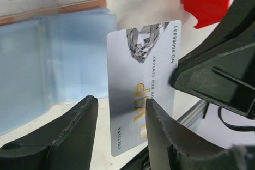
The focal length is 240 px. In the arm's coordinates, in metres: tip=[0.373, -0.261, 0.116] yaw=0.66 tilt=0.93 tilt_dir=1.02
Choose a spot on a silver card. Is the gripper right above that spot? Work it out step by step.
Silver card: pixel (144, 67)
Going straight down, the gripper lands at: (120, 102)
Offset right in the image ≈ 0.018 m
Offset up in the image ≈ 0.020 m
Image right, in the arm's axes = (cos(yaw), sin(yaw)) = (cos(0.66), sin(0.66)) = (0.790, 0.613)
Image up, in the arm's axes = (-sin(yaw), cos(yaw)) = (-0.613, 0.790)
Move = offset right * image right + offset up * image up = 0.018 * (0.790, 0.613) + 0.020 * (-0.613, 0.790) = (0.002, 0.027) m
Goal = tip + move = (0.373, -0.261) + (0.002, 0.027) = (0.375, -0.234) m
Distance to move = sqrt(0.002^2 + 0.027^2) = 0.027 m
Lined up (within 0.02 m)? 0.027 >= 0.02, so no
